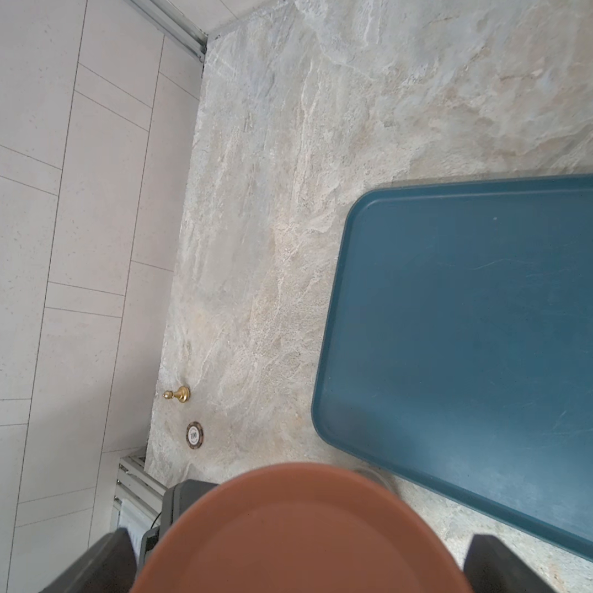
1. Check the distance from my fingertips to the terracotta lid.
The distance from the fingertips to the terracotta lid is 18mm.
